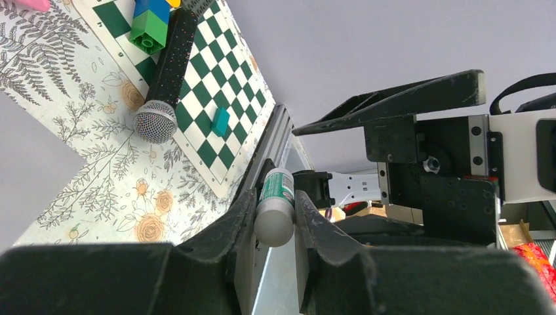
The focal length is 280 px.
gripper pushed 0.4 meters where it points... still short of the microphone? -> no
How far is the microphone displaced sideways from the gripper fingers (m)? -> 0.144 meters to the left
